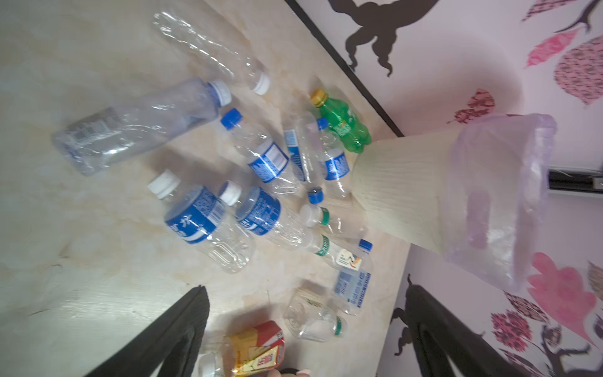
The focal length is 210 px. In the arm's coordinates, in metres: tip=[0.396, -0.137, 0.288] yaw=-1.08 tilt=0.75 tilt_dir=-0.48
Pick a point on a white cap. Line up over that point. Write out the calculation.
White cap: pixel (166, 182)
Where the gripper would land: (198, 213)
Error right in the picture ≈ -0.030 m
Error up in the picture ≈ 0.037 m
Picture right, in the arm's axes = (cos(yaw), sin(yaw)) = (cos(-1.08), sin(-1.08)) = (0.471, -0.882)
Picture up, in the arm's axes = (-sin(yaw), cos(yaw)) = (0.882, 0.471)
Move = error right · picture right + error up · picture up = -0.030 · (0.471, -0.882) + 0.037 · (0.882, 0.471) = (0.019, 0.044) m
New position = tip + move = (0.396, -0.137) + (0.019, 0.044) = (0.415, -0.093) m
Distance to move = √(0.019² + 0.044²) = 0.048 m
Lined up before moving (within 0.02 m)? 0.048 ≥ 0.02, so no
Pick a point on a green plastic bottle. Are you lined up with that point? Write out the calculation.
Green plastic bottle: pixel (346, 126)
Where the gripper would land: (198, 213)
Error right in the picture ≈ 0.273 m
Error up in the picture ≈ 0.126 m
Picture right, in the arm's axes = (cos(yaw), sin(yaw)) = (cos(-1.08), sin(-1.08)) = (0.471, -0.882)
Picture up, in the arm's axes = (-sin(yaw), cos(yaw)) = (0.882, 0.471)
Move = error right · picture right + error up · picture up = 0.273 · (0.471, -0.882) + 0.126 · (0.882, 0.471) = (0.240, -0.181) m
New position = tip + move = (0.396, -0.137) + (0.240, -0.181) = (0.636, -0.318) m
Distance to move = √(0.240² + (-0.181)²) = 0.301 m
Lined up (within 0.02 m)? 0.301 ≥ 0.02, so no
